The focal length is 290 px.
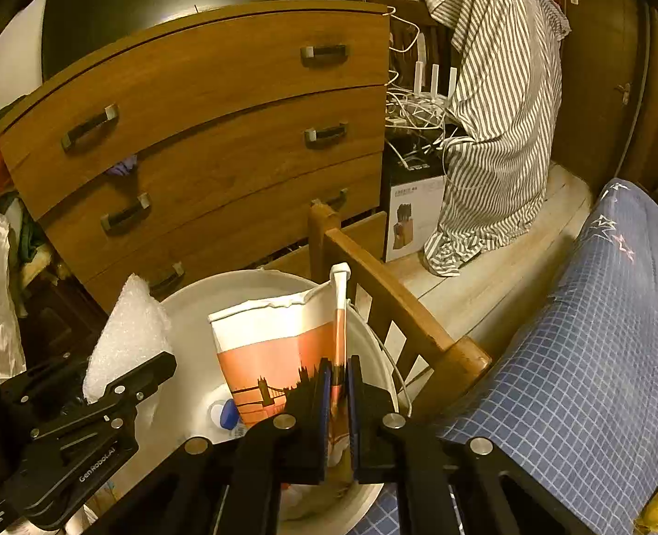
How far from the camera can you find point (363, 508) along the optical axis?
0.426 ft

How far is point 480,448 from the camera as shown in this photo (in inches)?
2.25

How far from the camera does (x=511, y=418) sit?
177mm

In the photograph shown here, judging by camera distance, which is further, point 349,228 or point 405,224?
point 405,224

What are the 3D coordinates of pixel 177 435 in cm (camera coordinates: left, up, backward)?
(17.3, -18.2, -24.7)

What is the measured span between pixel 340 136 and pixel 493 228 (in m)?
0.790

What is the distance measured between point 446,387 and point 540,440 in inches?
4.16

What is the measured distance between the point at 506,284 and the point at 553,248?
17.69 inches

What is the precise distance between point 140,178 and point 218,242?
225mm

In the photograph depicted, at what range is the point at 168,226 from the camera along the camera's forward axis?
48.4 centimetres

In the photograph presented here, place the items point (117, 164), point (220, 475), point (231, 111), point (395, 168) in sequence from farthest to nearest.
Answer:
point (395, 168), point (231, 111), point (117, 164), point (220, 475)

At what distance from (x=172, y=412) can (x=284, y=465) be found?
0.272 m

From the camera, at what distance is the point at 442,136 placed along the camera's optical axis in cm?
74.3

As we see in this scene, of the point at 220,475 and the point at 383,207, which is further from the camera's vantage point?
the point at 383,207

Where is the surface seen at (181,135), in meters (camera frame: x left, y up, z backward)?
(0.246, 0.226, -0.397)

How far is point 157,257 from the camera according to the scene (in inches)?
19.95

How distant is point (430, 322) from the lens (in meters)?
0.224

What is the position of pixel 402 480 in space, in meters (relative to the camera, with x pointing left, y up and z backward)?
(-0.017, -0.051, -0.053)

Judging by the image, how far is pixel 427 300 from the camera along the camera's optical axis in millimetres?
864

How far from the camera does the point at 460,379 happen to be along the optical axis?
0.184 m

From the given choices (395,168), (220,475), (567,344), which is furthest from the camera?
(395,168)

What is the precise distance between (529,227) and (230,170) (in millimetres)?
1291

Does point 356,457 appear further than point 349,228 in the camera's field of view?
No
